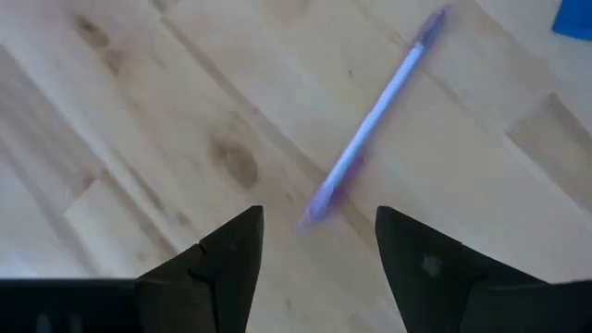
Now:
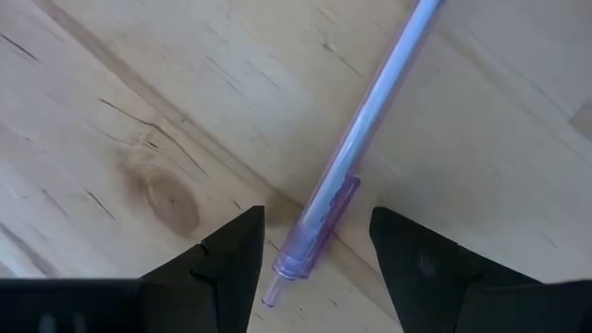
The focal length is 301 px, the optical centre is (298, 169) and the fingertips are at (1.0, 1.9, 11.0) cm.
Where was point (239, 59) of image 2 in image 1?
[293, 78]
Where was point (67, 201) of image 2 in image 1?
[176, 157]
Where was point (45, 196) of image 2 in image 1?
[163, 153]
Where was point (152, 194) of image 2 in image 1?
[228, 159]
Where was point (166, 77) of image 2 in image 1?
[246, 83]
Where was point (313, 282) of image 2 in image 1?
[327, 224]
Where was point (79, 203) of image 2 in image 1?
[181, 160]
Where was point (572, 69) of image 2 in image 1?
[508, 103]
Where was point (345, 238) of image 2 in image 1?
[352, 198]
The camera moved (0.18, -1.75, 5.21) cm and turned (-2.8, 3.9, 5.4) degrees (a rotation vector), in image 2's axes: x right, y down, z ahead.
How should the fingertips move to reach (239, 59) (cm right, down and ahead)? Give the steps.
In image 1: (293, 78)
Lens distortion: small
With the camera's turn undone = (293, 78) rotated by (2.8, -3.9, -5.4) degrees = (263, 63)
Disparity in x = 263 − 239 = 24 px
Pixels from centre = 263 − 298 = -35 px
Depth = (focal length × move right − pixels from centre × move ahead) / disparity = (301 × 0.18 − (-35) × 5.21) / 24 = (54.18 − (-182.35)) / 24 = 236.53 / 24 = 9.9 cm
Right of the camera = (x − centre x) × depth / focal length = (239 − 298) × 9.9 / 301 = -1.9 cm
Down from the camera = (y − centre y) × depth / focal length = (59 − 169) × 9.9 / 301 = -3.6 cm
From the fingertips = (right, down, depth) − fingertips = (-1.9, -3.6, 9.9) − (1.0, 1.9, 11.0) = (-2.9, -5.5, -1.1) cm
Between the fingers? no
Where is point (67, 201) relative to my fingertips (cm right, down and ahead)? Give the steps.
In image 1: (176, 157)
Lens distortion: small
With the camera's turn undone = (176, 157) rotated by (2.8, -3.9, -5.4) degrees = (150, 155)
Disparity in x = 150 − 67 = 83 px
Pixels from centre = 150 − 298 = -148 px
Depth = (focal length × move right − pixels from centre × move ahead) / disparity = (301 × 0.18 − (-148) × 5.21) / 83 = (54.18 − (-771.08)) / 83 = 825.26 / 83 = 9.9 cm
Right of the camera = (x − centre x) × depth / focal length = (67 − 298) × 9.9 / 301 = -7.6 cm
Down from the camera = (y − centre y) × depth / focal length = (201 − 169) × 9.9 / 301 = 1.1 cm
From the fingertips = (right, down, depth) − fingertips = (-7.6, 1.1, 9.9) − (1.0, 1.9, 11.0) = (-8.6, -0.8, -1.1) cm
Between the fingers? no
